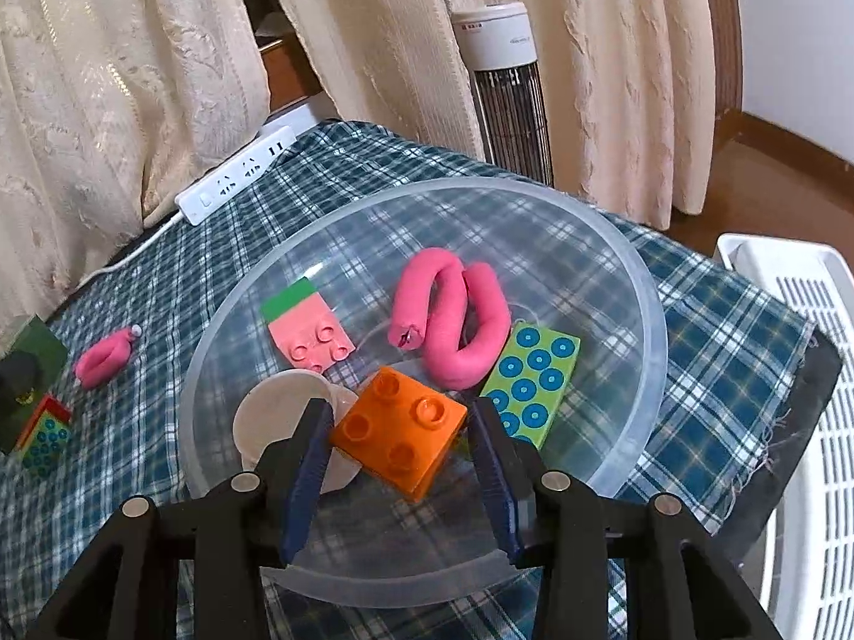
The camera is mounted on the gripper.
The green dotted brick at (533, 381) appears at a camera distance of 141 millimetres.
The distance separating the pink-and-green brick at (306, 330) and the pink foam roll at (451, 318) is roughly 69 millimetres.
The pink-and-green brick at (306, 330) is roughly 33 millimetres across.
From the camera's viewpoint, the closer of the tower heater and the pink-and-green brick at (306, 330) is the pink-and-green brick.
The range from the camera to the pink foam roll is 168 millimetres.
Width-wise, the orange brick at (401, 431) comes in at 32 millimetres.
